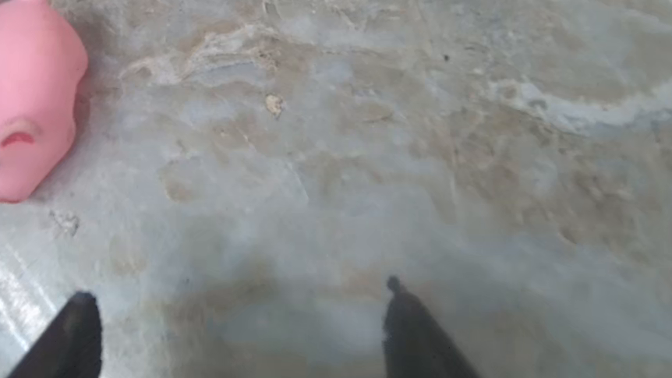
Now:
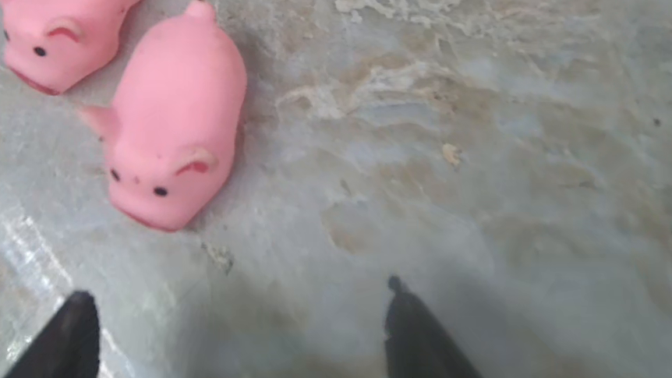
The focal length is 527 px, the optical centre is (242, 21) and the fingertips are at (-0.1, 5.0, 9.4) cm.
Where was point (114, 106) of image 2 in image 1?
out of view
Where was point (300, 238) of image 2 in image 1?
[139, 196]
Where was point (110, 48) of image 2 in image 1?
out of view
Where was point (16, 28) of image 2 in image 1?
out of view
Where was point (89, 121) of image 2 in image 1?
out of view
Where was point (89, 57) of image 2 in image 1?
out of view
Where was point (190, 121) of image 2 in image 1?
[16, 96]
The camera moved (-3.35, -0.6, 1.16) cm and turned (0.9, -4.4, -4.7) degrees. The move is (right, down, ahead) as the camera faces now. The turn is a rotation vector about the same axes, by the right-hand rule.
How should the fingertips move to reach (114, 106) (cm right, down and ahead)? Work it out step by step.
Same point in image 1: out of view, so can't triangulate
Estimated depth ~ 12.2 cm
Right of the camera ~ -2.9 cm
Down from the camera ~ 1.8 cm
From the fingertips = (right, down, depth) - fingertips = (-2.9, 1.8, 12.2) - (-0.1, 5.0, 9.4) = (-2.8, -3.2, 2.8) cm
Between the fingers? no
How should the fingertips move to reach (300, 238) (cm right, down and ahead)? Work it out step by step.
Same point in image 1: (139, 196)
Lens distortion: small
With the camera's turn undone = (139, 196) rotated by (-0.9, 4.4, 4.7) degrees = (166, 196)
Shift in x = 166 - 300 = -134 px
Pixels from centre = 166 - 242 = -76 px
Depth = (focal length * move right - pixels from centre * move ahead) / shift = (527 * (-3.35) - (-76) * 1.16) / (-134) = (-1765.45 - (-88.16)) / (-134) = -1677.29 / (-134) = 12.5 cm
Right of the camera ~ 1.4 cm
Down from the camera ~ 4.8 cm
From the fingertips = (right, down, depth) - fingertips = (1.4, 4.8, 12.5) - (-0.1, 5.0, 9.4) = (1.5, -0.2, 3.1) cm
Between the fingers? no
